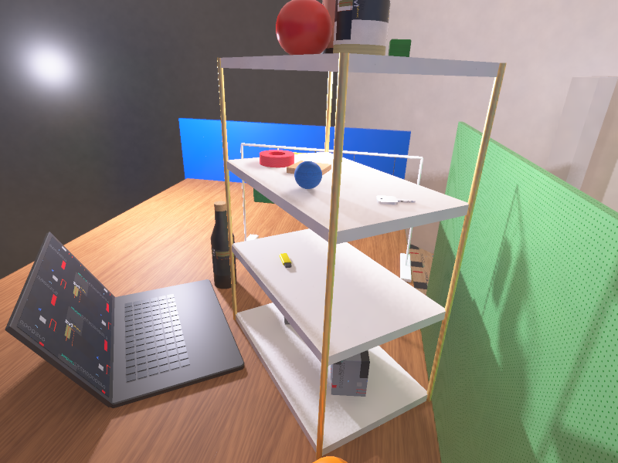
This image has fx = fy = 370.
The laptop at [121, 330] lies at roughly 31 in from the camera.
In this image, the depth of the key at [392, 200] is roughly 20 in.
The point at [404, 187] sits 23 in from the camera.
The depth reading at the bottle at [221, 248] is 36 in.
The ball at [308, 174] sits 21 in from the camera.
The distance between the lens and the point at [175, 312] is 34 in.
